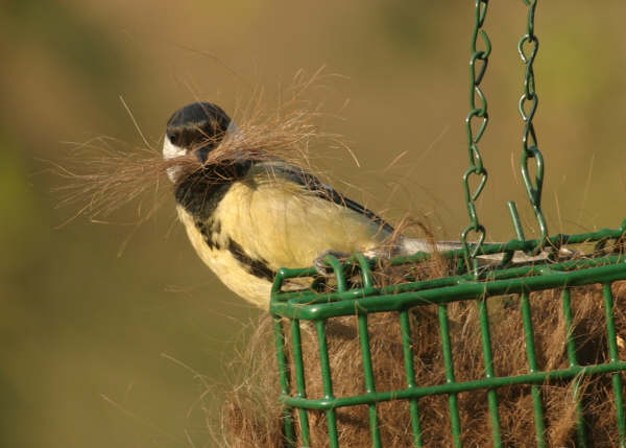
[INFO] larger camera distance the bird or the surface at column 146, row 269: the surface at column 146, row 269
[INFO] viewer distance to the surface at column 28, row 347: 61.1cm
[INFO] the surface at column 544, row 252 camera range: 37.6cm
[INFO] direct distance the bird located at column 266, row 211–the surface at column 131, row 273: 15.5cm
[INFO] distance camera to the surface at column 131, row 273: 60.7cm
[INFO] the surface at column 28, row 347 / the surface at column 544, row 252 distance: 30.5cm
